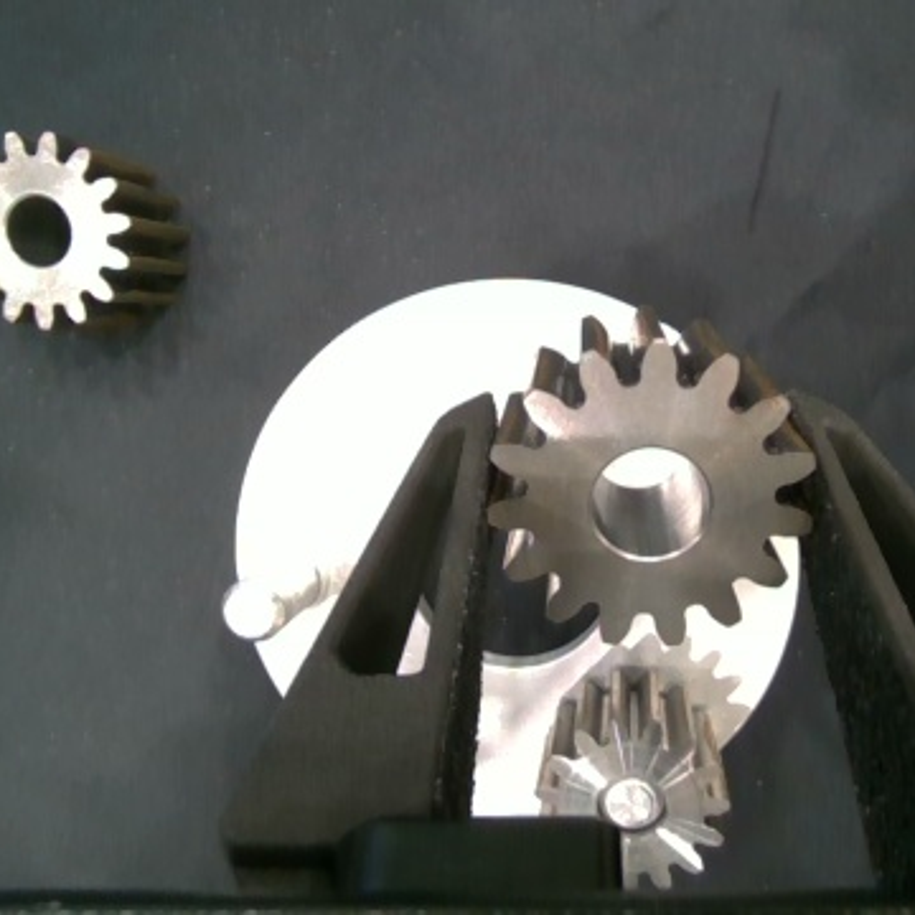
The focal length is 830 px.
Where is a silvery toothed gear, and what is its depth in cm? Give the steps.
Position in the image: (77, 240)
Opposite edges: (36, 320), (96, 153)
Size in pixels = √((96 - 36)² + (320 - 153)²) = 177 px
Actual size ≈ 3.9 cm
Distance from the camera = focal length × actual size / size in pixels = 830 × 3.9 / 177 = 18.3 cm
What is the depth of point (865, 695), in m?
0.087
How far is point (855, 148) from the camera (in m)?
0.185
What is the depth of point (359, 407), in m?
0.197
